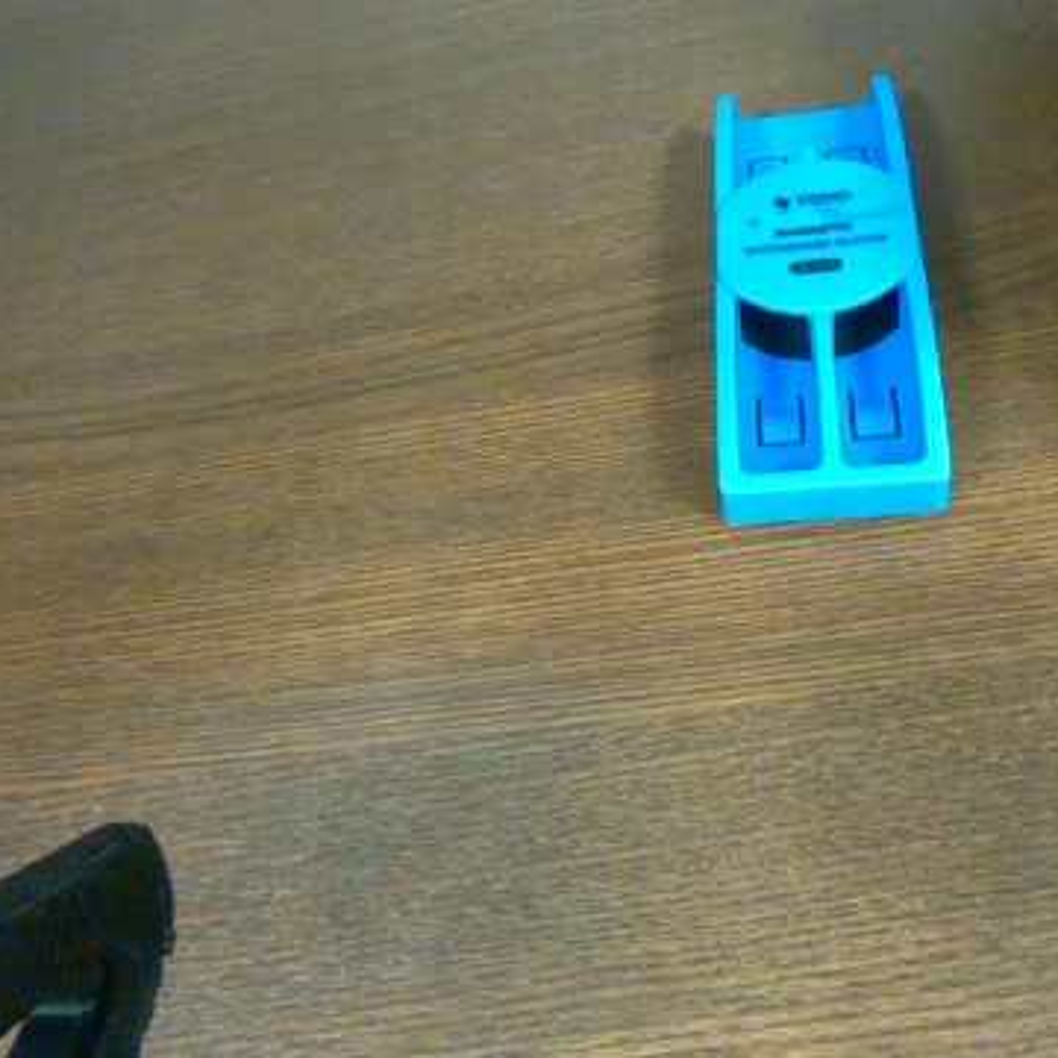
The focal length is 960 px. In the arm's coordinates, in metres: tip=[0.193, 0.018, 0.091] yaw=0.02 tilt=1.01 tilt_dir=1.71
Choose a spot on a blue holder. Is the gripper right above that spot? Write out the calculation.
Blue holder: pixel (824, 307)
Where the gripper would land: (737, 980)
Error right in the image ≈ 0.029 m
Error up in the image ≈ 0.145 m
Image right, in the arm's axes = (cos(yaw), sin(yaw)) = (cos(0.02), sin(0.02)) = (1.000, 0.020)
Image up, in the arm's axes = (-sin(yaw), cos(yaw)) = (-0.020, 1.000)
Move = error right * image right + error up * image up = 0.029 * (1.000, 0.020) + 0.145 * (-0.020, 1.000) = (0.026, 0.146) m
Goal = tip + move = (0.193, 0.018) + (0.026, 0.146) = (0.219, 0.164) m
Distance to move = sqrt(0.026^2 + 0.146^2) = 0.148 m
Lined up (within 0.02 m)? 0.148 >= 0.02, so no
